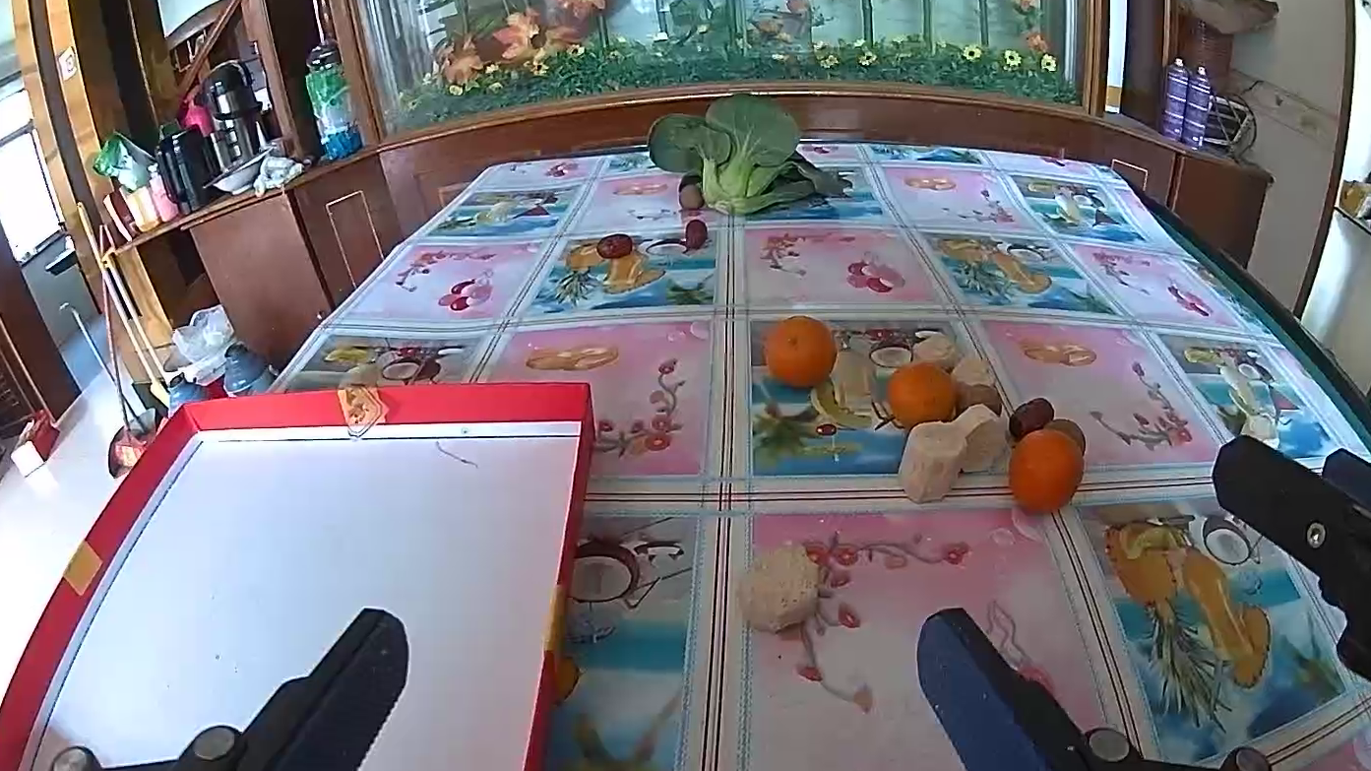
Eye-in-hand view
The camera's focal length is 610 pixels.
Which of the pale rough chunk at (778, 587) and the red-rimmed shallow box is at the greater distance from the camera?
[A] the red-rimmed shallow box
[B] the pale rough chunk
A
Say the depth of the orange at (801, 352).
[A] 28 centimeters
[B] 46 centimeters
A
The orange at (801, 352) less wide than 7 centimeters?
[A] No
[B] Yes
B
